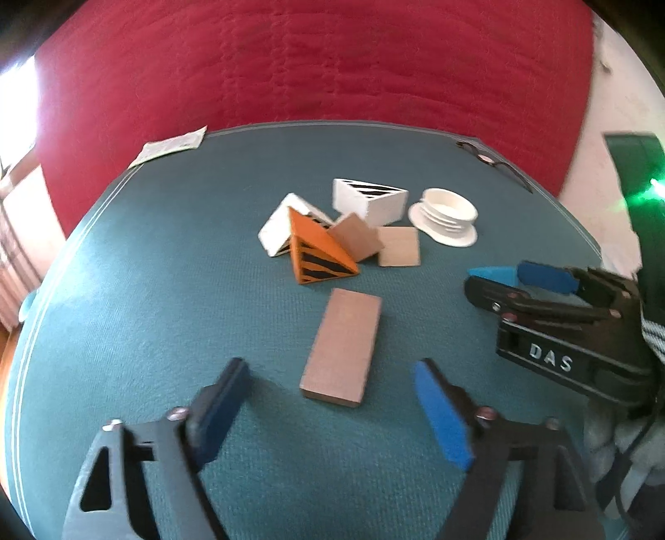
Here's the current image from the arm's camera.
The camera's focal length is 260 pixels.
Which way along the image's horizontal axis does the orange striped wedge need to go to meet the white ridged cap located at [444, 213]? Reply with left or right.
right
The flat brown wooden block located at [342, 346]: which way does the white ridged cap located at [444, 213] have to move to get there, right or left?
left
Does the flat brown wooden block located at [342, 346] measure wider than 0.6 inches?
yes
Up or down in the image: which way must the orange striped wedge move to reach the flat brown wooden block located at [342, 346]?
down
Moving the flat brown wooden block located at [342, 346] so it sits at the white ridged cap located at [444, 213]: farther from the camera, or closer to the camera?
farther
